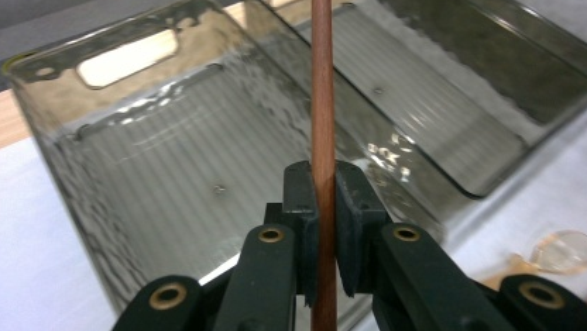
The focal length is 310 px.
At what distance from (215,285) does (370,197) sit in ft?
0.140

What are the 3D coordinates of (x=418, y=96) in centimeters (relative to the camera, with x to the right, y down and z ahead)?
(12.5, -6.9, 30.6)

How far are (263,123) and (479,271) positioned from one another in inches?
8.32

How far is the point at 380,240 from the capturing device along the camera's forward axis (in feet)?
0.225

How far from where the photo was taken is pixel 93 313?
8.06 inches

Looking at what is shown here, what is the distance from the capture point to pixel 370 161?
185mm

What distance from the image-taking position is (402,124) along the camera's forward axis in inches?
11.30

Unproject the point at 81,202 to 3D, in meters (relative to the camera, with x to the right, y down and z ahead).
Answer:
(-0.127, 0.022, 0.182)

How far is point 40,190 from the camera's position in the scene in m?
0.245

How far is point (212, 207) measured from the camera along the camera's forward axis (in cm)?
24.1

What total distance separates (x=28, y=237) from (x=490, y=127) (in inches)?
15.80

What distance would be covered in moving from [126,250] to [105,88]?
0.147 metres

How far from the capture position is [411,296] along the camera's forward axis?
2.10 inches

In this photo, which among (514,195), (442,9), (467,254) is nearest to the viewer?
(467,254)

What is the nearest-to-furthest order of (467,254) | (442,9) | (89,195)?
(89,195) < (467,254) < (442,9)

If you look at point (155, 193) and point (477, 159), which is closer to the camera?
point (155, 193)

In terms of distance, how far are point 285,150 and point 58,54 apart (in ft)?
0.613

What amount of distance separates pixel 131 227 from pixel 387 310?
219 mm

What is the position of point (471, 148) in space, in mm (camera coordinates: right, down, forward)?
(163, -15, 278)

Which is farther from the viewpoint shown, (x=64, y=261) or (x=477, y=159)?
(x=477, y=159)

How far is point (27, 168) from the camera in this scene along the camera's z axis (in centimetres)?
25.4

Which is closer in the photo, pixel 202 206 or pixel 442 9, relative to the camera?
pixel 202 206

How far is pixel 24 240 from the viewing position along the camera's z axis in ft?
0.742
